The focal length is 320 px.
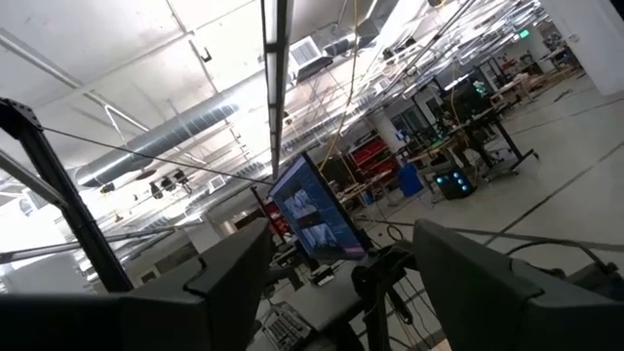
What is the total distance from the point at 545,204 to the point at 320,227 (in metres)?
3.160

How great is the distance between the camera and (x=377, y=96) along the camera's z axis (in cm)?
548.5

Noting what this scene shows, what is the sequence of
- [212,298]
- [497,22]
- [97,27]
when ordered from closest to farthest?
[212,298], [97,27], [497,22]

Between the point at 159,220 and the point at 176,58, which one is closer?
the point at 176,58

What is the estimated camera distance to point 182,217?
4886mm

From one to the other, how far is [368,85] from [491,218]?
9.633 feet

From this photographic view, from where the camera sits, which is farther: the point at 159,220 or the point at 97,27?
the point at 159,220

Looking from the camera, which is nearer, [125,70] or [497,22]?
[125,70]

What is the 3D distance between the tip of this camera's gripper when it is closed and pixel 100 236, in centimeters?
73.5

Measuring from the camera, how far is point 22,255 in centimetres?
310.7

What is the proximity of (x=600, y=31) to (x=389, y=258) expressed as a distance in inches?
221.51

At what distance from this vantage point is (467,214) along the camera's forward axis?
4279 mm

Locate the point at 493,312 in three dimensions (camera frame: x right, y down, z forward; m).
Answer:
(0.038, 0.028, 0.066)

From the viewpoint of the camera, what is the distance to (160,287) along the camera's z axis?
60 mm

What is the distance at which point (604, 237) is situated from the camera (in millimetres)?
2333

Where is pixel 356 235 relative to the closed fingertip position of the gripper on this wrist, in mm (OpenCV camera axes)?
(135, 172, 936)

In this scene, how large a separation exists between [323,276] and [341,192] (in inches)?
163.06

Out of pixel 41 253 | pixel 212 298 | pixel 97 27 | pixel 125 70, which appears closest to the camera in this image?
pixel 212 298

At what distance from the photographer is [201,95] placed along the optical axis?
3.809m

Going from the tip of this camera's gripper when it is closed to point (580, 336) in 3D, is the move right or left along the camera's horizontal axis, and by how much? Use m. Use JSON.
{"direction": "right", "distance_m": 0.030}

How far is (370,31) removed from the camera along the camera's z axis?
177.33 inches

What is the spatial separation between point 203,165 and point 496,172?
455.6 centimetres

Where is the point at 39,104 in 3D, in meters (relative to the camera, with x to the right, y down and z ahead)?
(-2.303, -0.615, 2.650)

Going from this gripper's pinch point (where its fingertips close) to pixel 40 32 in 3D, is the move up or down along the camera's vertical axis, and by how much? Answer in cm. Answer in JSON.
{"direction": "up", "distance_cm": 99.9}

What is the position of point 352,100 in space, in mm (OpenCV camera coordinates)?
(693, -1320, 5458)

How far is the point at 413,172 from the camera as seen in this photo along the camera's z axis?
19.306ft

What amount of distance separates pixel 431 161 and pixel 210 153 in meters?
3.880
